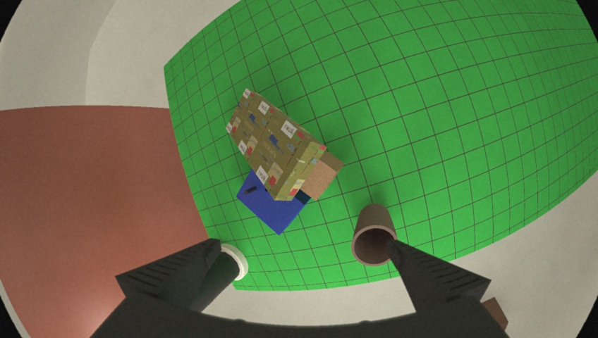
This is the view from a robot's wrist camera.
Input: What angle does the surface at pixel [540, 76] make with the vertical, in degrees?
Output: 90
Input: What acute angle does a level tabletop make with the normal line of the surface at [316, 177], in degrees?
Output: 90
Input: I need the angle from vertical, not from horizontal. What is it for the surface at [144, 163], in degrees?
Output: 0
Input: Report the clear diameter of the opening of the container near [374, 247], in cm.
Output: 5.0
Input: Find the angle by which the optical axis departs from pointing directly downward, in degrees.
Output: 21
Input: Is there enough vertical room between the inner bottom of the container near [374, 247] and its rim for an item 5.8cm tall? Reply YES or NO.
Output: YES
